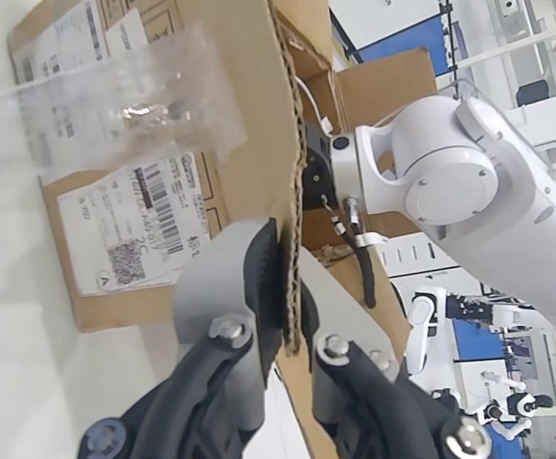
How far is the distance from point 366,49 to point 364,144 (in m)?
4.207

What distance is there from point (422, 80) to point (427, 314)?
2.057 meters

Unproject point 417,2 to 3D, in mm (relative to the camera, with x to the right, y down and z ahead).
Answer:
(1270, -2066, 3366)

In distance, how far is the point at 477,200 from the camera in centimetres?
29.3

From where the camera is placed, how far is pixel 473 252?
1.036 feet

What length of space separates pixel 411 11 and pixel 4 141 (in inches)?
158.70

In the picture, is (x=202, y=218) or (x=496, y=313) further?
(x=496, y=313)

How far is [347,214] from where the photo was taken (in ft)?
1.058

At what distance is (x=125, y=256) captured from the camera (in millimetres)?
259

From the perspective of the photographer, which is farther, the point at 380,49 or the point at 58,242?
the point at 380,49

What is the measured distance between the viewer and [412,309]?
7.406 ft

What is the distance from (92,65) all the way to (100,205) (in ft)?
0.302

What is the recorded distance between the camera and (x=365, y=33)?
3.722m

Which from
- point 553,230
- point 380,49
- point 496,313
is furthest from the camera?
point 380,49

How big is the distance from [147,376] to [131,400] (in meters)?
0.025

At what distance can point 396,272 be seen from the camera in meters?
3.194

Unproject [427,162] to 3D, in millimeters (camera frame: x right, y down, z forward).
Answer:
(117, -52, 286)

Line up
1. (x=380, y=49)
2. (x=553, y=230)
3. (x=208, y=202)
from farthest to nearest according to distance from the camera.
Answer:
1. (x=380, y=49)
2. (x=553, y=230)
3. (x=208, y=202)

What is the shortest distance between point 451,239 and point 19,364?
352 mm

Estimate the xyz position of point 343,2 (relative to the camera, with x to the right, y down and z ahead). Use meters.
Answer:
(0.569, -1.983, 3.268)

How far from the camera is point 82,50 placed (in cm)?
25.0

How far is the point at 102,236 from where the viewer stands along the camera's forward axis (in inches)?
10.38

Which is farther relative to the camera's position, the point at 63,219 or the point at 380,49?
the point at 380,49
